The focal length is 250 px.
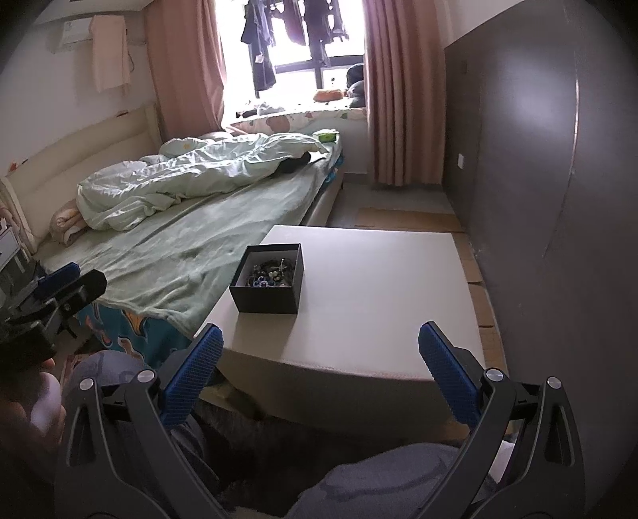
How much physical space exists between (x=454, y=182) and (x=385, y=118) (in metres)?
0.67

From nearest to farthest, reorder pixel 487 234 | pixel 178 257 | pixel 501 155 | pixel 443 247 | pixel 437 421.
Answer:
pixel 437 421, pixel 443 247, pixel 178 257, pixel 501 155, pixel 487 234

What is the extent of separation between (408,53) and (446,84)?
0.37m

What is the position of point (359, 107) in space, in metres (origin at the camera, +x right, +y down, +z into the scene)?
(0.321, -1.180, 1.682)

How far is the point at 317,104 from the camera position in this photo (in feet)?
6.90

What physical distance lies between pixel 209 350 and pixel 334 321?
28.8cm

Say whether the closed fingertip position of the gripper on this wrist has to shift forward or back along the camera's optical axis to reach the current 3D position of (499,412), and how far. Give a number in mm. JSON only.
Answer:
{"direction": "back", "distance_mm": 85}

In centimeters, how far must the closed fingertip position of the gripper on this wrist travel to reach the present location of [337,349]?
21.7

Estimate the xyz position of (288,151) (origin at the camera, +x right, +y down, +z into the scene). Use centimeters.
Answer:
(-13.5, -45.9, 100.7)

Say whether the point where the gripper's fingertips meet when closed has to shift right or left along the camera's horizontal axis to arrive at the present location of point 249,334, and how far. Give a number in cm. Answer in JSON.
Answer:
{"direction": "left", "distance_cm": 10.9}

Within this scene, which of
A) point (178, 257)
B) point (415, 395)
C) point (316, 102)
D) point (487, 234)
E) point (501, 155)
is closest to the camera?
point (415, 395)

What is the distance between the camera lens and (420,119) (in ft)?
4.87

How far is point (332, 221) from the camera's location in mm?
1541

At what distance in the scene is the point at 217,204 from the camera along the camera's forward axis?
81.9 cm

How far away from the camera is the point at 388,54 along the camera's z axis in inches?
47.88

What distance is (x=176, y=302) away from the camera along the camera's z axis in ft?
1.40

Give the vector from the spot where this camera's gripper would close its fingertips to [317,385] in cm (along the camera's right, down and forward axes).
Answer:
(-0.5, 15.1, 19.2)

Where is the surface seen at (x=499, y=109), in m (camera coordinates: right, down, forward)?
(0.762, -0.622, 0.688)

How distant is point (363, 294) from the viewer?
0.41 metres

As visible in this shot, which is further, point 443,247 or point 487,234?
point 487,234

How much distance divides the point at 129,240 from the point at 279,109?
1950mm

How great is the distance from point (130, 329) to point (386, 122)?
183.8 centimetres

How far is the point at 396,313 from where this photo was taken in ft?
1.20

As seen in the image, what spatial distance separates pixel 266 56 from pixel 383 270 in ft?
8.11

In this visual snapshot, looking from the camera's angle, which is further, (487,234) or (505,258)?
(487,234)

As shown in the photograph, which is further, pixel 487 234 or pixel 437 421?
pixel 487 234

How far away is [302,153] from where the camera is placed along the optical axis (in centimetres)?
102.8
